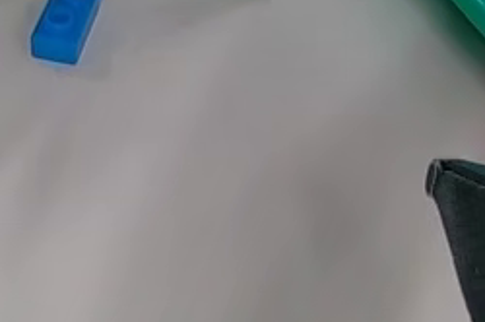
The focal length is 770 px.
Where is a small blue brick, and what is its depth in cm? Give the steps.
Location: (66, 18)
Edges: (42, 13), (87, 31)
Apparent size = sqrt((87 - 42)^2 + (31 - 13)^2) = 48 px
True size ≈ 1.6 cm
Distance = focal length * true size / apparent size = 770 * 1.6 / 48 = 25.7 cm
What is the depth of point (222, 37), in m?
0.26
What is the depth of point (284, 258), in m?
0.20
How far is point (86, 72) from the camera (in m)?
0.25
